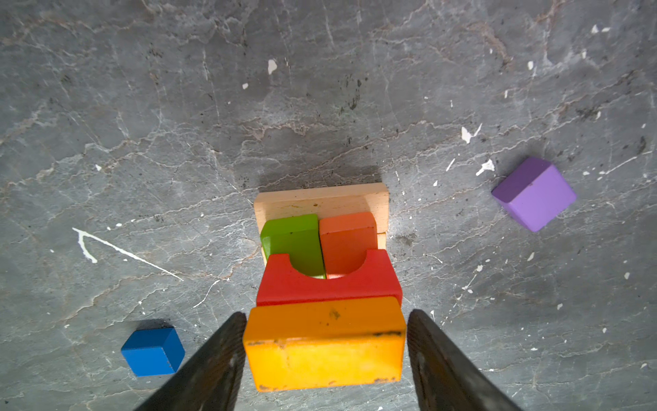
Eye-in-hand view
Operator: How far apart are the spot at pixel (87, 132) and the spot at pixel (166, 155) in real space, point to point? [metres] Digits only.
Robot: 0.040
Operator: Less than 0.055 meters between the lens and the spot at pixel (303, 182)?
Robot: No
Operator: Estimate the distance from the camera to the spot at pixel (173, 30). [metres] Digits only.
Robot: 0.108
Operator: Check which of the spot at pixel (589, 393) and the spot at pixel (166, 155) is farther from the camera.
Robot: spot at pixel (589, 393)
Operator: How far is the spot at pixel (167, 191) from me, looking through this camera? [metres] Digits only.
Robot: 0.136
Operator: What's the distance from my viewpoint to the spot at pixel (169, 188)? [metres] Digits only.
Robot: 0.136
